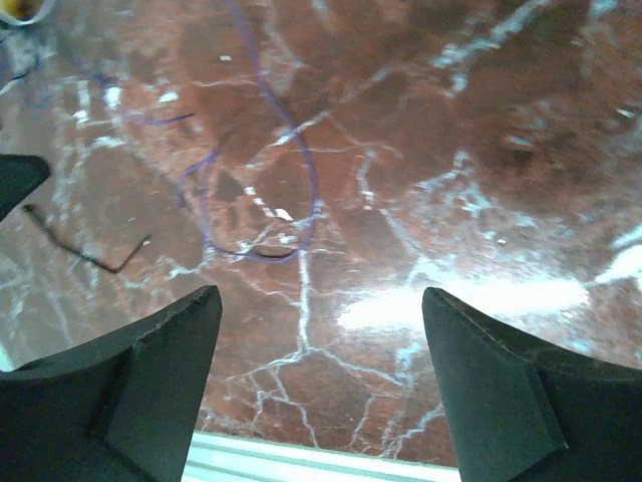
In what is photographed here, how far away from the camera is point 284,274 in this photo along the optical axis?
27.7cm

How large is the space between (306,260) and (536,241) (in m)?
0.137

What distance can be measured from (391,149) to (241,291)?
0.166 meters

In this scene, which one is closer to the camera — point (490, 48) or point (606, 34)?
point (606, 34)

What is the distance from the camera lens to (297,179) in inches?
9.62

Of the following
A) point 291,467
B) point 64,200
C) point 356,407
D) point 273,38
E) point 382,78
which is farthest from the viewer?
point 64,200

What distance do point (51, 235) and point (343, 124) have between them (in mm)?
394

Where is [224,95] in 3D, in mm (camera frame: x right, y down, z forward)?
(-64, -95, 252)

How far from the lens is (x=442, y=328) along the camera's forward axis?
0.431 ft

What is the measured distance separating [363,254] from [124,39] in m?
0.230

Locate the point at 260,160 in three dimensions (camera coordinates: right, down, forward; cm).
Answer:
(-4.1, -5.4, 25.4)

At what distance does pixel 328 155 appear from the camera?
228mm

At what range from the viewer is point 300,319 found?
28.4 centimetres

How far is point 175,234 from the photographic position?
1.067 feet

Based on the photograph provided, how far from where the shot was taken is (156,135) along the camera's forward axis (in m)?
0.296

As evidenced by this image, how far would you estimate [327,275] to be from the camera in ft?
0.846

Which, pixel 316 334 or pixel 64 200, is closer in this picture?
pixel 316 334

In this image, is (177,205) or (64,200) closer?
(177,205)

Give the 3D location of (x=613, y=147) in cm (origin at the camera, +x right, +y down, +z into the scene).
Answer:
(11.8, -4.0, 15.9)

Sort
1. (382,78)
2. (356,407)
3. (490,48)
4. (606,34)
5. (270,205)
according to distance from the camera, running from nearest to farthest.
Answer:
(606,34) < (490,48) < (382,78) < (270,205) < (356,407)

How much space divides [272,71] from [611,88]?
0.545ft

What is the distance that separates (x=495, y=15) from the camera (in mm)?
165

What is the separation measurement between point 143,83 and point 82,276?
255mm
